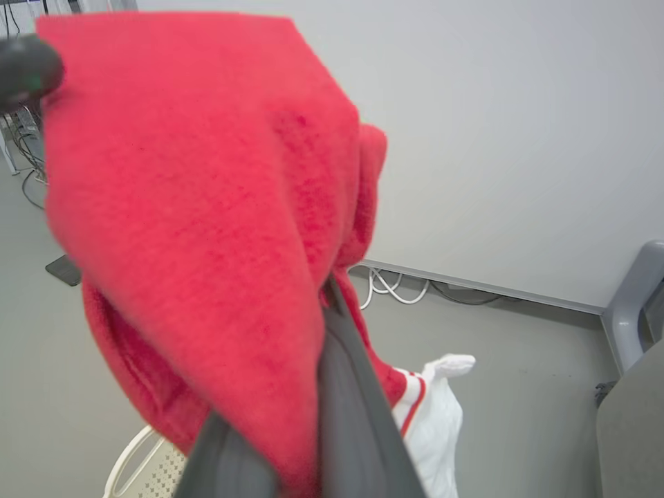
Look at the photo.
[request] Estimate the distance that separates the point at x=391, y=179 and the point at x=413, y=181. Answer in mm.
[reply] 41
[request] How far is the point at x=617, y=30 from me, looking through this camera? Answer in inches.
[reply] 16.7
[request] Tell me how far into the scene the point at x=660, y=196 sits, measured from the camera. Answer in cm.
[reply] 51.7
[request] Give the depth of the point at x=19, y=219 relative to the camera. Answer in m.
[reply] 1.168
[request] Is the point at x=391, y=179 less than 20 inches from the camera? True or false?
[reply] false
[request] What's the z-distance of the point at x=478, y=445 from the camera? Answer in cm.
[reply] 54.6
